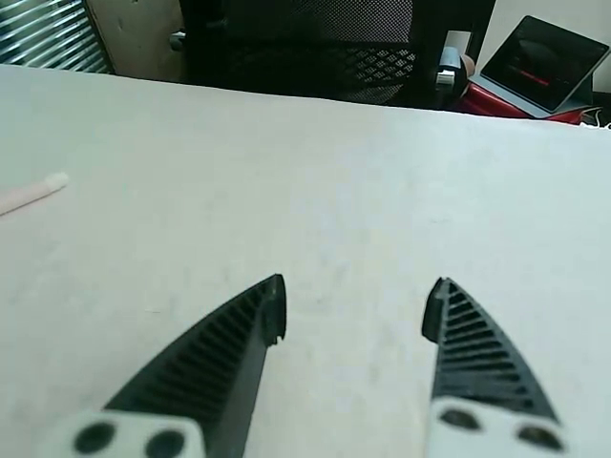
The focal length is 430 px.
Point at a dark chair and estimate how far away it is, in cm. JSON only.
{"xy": [315, 49], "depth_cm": 63.9}
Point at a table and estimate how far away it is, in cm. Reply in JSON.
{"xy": [353, 305], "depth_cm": 25.4}
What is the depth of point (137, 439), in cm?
7.2
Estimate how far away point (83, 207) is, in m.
0.306
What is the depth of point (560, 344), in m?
0.240
